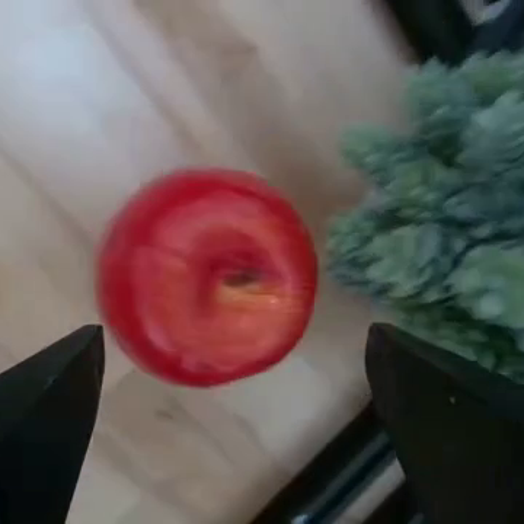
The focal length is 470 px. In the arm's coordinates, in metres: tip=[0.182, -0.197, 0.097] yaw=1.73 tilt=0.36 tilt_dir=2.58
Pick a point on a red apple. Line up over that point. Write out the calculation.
Red apple: at (208, 277)
Going straight down, the gripper lands at: (192, 310)
Error right in the image ~ 0.005 m
Error up in the image ~ 0.011 m
Image right, in the arm's axes = (cos(yaw), sin(yaw)) = (cos(1.73), sin(1.73)) = (-0.159, 0.987)
Image up, in the arm's axes = (-sin(yaw), cos(yaw)) = (-0.987, -0.159)
Move = error right * image right + error up * image up = 0.005 * (-0.159, 0.987) + 0.011 * (-0.987, -0.159) = (-0.012, 0.003) m
New position = tip + move = (0.182, -0.197) + (-0.012, 0.003) = (0.170, -0.194) m
Length of the move = sqrt((-0.012)**2 + 0.003**2) = 0.012 m
Lined up before moving (within 0.02 m)? 0.012 < 0.02, so yes
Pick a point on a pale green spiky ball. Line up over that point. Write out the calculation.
Pale green spiky ball: at (508, 249)
Going straight down, the gripper lands at: (192, 310)
Error right in the image ~ 0.073 m
Error up in the image ~ 0.022 m
Image right, in the arm's axes = (cos(yaw), sin(yaw)) = (cos(1.73), sin(1.73)) = (-0.159, 0.987)
Image up, in the arm's axes = (-sin(yaw), cos(yaw)) = (-0.987, -0.159)
Move = error right * image right + error up * image up = 0.073 * (-0.159, 0.987) + 0.022 * (-0.987, -0.159) = (-0.033, 0.069) m
New position = tip + move = (0.182, -0.197) + (-0.033, 0.069) = (0.149, -0.128) m
Length of the move = sqrt((-0.033)**2 + 0.069**2) = 0.076 m
Lined up before moving (within 0.02 m)? 0.076 >= 0.02, so no
